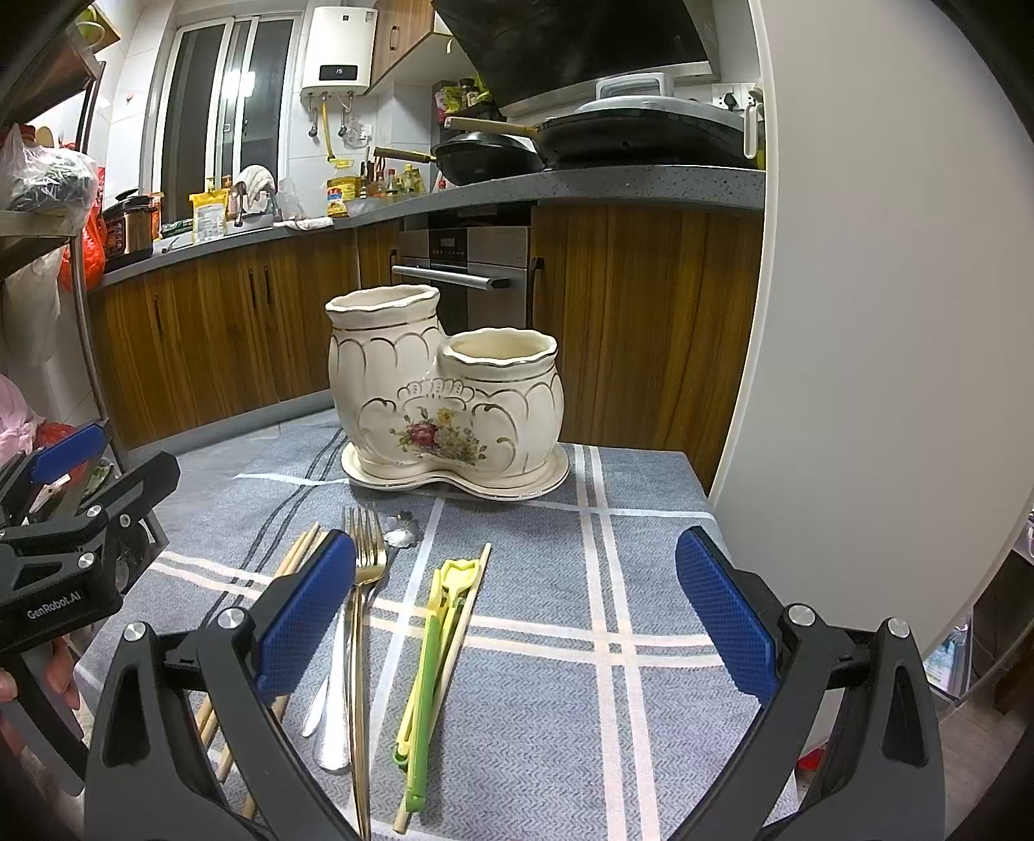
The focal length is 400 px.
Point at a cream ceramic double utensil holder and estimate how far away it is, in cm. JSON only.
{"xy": [443, 394], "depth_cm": 25.9}
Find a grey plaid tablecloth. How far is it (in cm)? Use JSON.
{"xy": [647, 607], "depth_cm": 21.2}
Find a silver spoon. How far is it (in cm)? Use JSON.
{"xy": [333, 705], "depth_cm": 14.8}
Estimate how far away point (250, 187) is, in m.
1.219
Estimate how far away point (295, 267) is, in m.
1.249
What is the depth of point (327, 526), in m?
0.271
